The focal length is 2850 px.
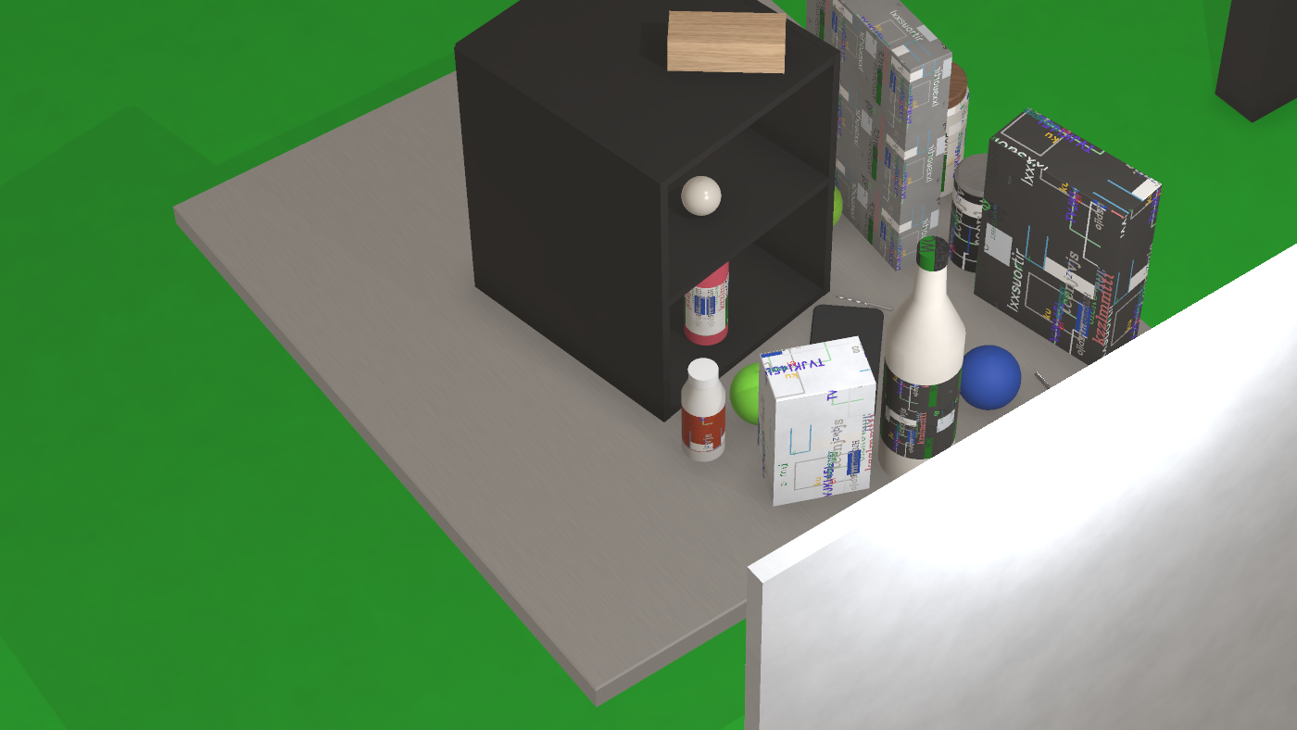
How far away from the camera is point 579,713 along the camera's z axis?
3.512 m

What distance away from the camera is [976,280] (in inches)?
118.43

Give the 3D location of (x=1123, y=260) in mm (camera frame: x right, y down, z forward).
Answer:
(473, -104, 2838)

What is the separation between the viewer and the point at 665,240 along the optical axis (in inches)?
107.16

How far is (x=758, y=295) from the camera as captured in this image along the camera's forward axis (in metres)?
3.017

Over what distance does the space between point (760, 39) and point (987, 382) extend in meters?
0.425

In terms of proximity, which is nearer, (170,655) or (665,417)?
(665,417)

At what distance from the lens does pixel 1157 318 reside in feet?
12.938

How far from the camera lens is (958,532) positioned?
2.355 meters

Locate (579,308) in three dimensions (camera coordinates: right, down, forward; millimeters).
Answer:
(-70, -57, 2907)

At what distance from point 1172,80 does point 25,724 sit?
1936 millimetres

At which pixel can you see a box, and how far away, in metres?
(1064, 236), 2.862 metres

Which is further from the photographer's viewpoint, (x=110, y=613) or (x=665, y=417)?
(x=110, y=613)

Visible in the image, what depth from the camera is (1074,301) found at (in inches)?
114.60

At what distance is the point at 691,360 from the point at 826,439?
0.766 feet

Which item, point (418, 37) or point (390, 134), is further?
point (418, 37)

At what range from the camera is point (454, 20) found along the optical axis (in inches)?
172.64

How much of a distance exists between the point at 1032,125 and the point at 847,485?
0.410m
